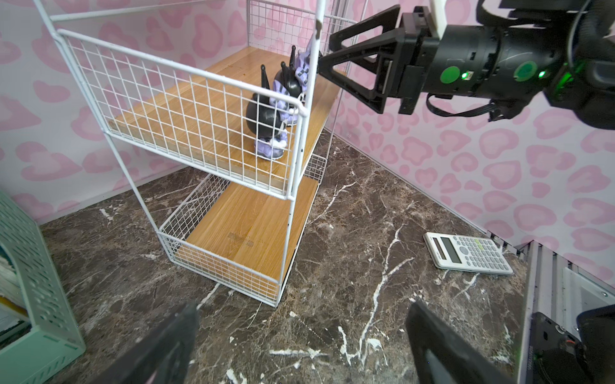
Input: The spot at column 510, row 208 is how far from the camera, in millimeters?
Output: 560 mm
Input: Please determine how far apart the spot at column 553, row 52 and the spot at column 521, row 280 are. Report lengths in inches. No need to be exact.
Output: 19 in
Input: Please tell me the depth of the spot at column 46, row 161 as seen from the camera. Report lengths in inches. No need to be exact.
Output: 15 in
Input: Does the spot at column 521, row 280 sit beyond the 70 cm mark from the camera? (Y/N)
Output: N
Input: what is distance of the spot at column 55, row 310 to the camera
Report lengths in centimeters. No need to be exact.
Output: 27 cm
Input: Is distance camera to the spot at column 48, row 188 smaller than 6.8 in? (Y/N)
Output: N
